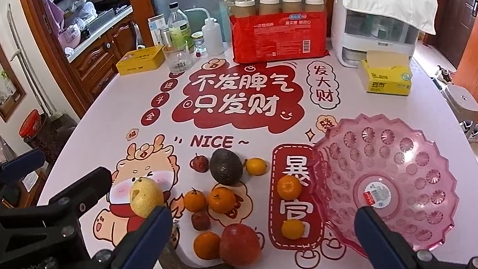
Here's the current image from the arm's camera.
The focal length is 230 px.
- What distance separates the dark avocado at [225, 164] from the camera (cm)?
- 37.0 cm
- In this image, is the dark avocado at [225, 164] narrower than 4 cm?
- No
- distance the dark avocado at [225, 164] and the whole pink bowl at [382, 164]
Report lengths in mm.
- 296 mm
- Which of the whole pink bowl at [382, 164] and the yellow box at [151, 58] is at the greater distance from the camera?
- The yellow box
